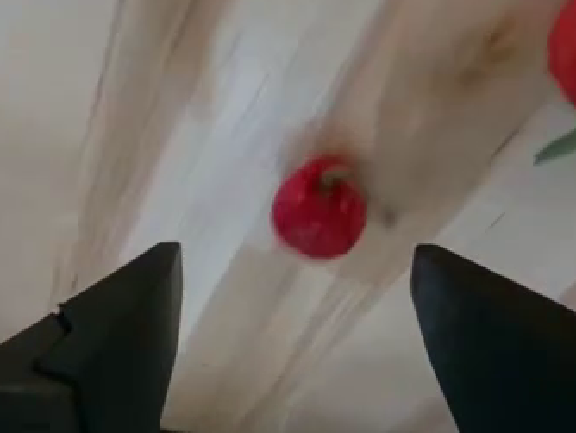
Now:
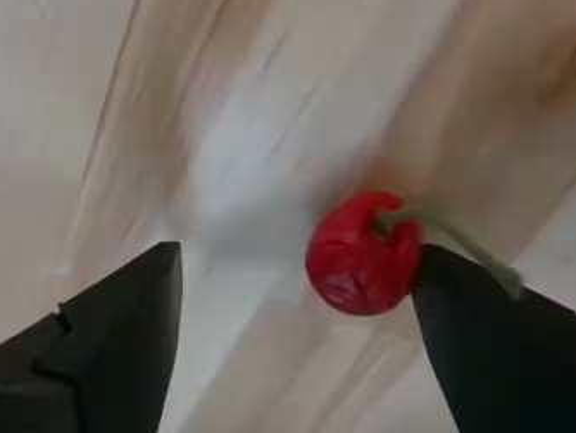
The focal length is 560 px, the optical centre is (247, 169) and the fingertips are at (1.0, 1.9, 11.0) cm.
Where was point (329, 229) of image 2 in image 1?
[287, 192]
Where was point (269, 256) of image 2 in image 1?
[242, 208]
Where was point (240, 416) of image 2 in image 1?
[229, 346]
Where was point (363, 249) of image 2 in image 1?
[315, 207]
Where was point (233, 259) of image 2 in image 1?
[213, 210]
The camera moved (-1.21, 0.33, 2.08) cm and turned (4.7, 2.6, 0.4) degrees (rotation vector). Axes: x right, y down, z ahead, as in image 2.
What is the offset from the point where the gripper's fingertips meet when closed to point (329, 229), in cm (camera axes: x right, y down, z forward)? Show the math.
In image 1: (287, 192)
Lens distortion: small
Without the rotation = (287, 192) rotated by (-4.7, -2.6, -0.4) degrees = (262, 238)
Shift in x = 262 - 329 = -67 px
Pixels from centre = 262 - 247 = 15 px
Depth = (focal length * move right - pixels from centre * move ahead) / shift = (560 * (-1.21) - 15 * 2.08) / (-67) = (-677.6 - 31.2) / (-67) = -708.8 / (-67) = 10.6 cm
Right of the camera = (x - centre x) * depth / focal length = (329 - 247) * 10.6 / 560 = 1.6 cm
Down from the camera = (y - centre y) * depth / focal length = (229 - 169) * 10.6 / 560 = 1.1 cm
Offset = (right, down, depth) - fingertips = (1.6, 1.1, 10.6) - (1.0, 1.9, 11.0) = (0.6, -0.8, -0.4) cm
Is that point where the fingertips would close? yes
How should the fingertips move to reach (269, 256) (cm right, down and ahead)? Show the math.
In image 1: (242, 208)
Lens distortion: small
Without the rotation = (242, 208) rotated by (-4.7, -2.6, -0.4) degrees = (217, 255)
Shift in x = 217 - 269 = -52 px
Pixels from centre = 217 - 247 = -30 px
Depth = (focal length * move right - pixels from centre * move ahead) / shift = (560 * (-1.21) - (-30) * 2.08) / (-52) = (-677.6 - (-62.4)) / (-52) = -615.2 / (-52) = 11.8 cm
Right of the camera = (x - centre x) * depth / focal length = (269 - 247) * 11.8 / 560 = 0.5 cm
Down from the camera = (y - centre y) * depth / focal length = (256 - 169) * 11.8 / 560 = 1.8 cm
Offset = (right, down, depth) - fingertips = (0.5, 1.8, 11.8) - (1.0, 1.9, 11.0) = (-0.5, -0.1, 0.8) cm
Is that point where the fingertips would close? maybe
